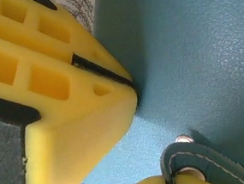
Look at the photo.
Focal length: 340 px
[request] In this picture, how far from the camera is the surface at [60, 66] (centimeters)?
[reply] approx. 8.7cm
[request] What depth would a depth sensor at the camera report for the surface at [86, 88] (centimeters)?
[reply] approx. 8.7cm
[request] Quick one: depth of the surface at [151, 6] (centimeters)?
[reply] approx. 8.6cm
